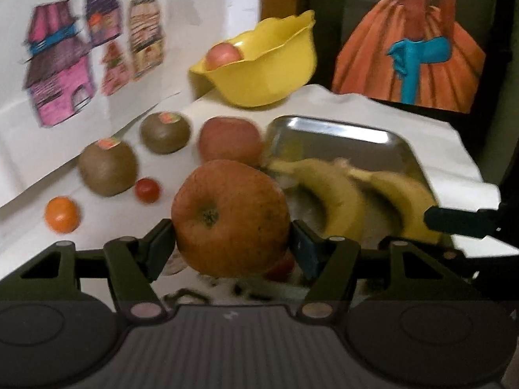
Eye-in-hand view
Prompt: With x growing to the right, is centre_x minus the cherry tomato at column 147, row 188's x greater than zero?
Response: yes

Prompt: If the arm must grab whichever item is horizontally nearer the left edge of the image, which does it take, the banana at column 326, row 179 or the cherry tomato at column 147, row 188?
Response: the cherry tomato

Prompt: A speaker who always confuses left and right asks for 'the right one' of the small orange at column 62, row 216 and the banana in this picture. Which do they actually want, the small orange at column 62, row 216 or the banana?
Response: the small orange

